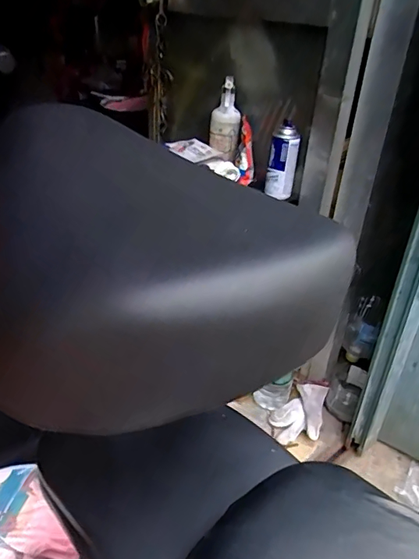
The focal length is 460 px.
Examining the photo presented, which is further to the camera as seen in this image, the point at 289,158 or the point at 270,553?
the point at 289,158

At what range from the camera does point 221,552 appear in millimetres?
252

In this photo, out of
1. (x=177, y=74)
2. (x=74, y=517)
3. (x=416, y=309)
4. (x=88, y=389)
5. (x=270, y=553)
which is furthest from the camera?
(x=177, y=74)

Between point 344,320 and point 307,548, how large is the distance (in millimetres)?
903

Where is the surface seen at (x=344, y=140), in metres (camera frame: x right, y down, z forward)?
(0.287, -0.295, 0.971)

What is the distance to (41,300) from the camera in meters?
0.201

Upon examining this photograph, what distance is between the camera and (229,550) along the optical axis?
25.2 centimetres

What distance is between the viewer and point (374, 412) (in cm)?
100.9

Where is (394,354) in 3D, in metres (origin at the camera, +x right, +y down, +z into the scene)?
(0.368, 0.149, 0.922)

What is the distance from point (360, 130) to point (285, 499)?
0.934 meters

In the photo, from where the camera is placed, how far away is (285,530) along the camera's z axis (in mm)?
263

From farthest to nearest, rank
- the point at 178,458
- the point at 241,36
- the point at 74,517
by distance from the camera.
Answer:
the point at 241,36, the point at 178,458, the point at 74,517

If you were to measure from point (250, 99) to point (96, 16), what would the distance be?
4.039 feet

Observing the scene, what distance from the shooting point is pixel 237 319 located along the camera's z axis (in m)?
0.187

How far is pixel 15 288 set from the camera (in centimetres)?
21.0

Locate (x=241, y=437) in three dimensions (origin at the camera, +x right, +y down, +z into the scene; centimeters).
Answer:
(2.5, 12.7, 37.0)

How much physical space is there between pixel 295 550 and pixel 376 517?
5.8 centimetres

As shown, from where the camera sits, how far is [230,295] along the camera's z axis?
0.604 ft

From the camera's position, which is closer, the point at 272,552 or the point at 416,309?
the point at 272,552

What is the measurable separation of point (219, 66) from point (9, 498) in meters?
0.989

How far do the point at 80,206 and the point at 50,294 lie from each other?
54 millimetres

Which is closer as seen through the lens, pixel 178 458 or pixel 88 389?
pixel 88 389

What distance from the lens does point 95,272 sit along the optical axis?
19.3 cm
